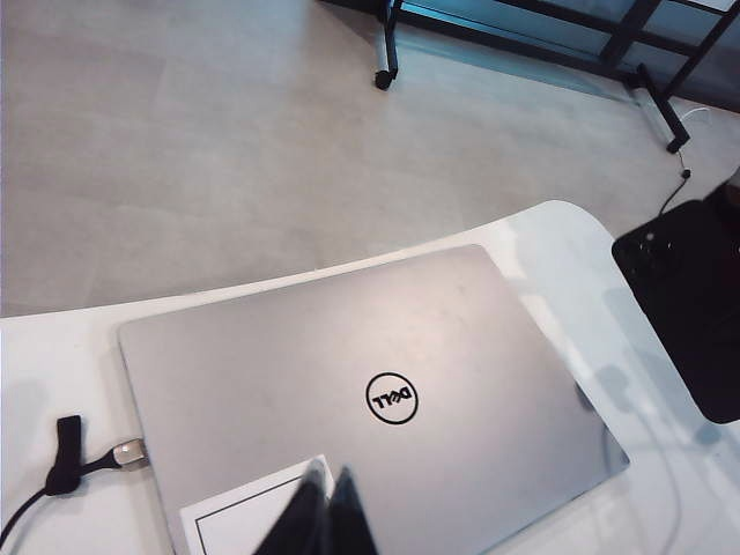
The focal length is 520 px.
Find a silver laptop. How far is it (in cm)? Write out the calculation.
Pixel: (409, 370)
Endpoints: (154, 471), (570, 376)
Size in the image = √((570 − 154)² + (471 − 376)²) = 427 px
Physical size ≈ 32.1 cm
Distance = focal length × physical size / size in the image = 520 × 32.1 / 427 = 39.1 cm
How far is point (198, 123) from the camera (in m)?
1.50
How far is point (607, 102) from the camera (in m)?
2.29
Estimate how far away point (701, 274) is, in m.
0.41
